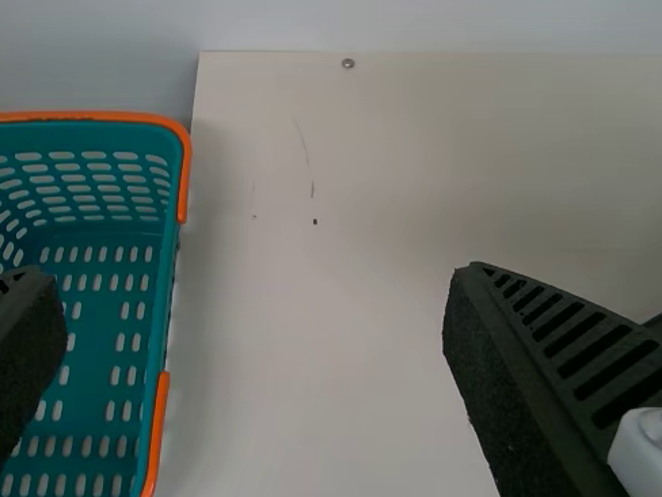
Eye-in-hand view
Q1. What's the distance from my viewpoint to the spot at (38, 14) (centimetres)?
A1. 53.3

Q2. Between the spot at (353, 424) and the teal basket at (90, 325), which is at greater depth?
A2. teal basket at (90, 325)

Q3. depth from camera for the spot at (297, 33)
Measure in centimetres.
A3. 57.7

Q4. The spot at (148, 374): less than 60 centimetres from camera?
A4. yep

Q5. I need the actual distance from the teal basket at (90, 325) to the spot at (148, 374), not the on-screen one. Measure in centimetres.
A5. 26.5

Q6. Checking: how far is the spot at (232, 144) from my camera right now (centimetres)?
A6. 53.7

